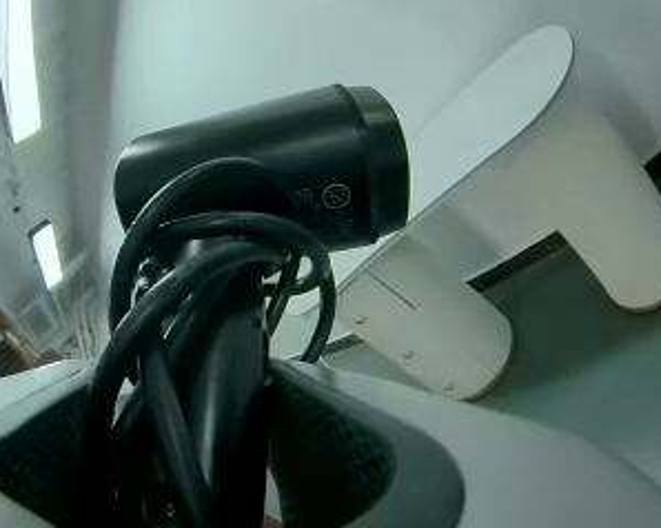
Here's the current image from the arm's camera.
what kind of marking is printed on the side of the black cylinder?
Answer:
there's a small light-coloured circle symbol with a line through it, next to some other tiny print.
please estimate depth for the spot at 120,287
Round it.
Answer:
about 0.1 metres
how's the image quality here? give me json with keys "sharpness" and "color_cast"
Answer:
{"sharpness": "a bit soft", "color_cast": "greenish"}
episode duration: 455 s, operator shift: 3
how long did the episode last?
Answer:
the episode lasted 455 s.
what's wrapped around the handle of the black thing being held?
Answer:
a thick black cord
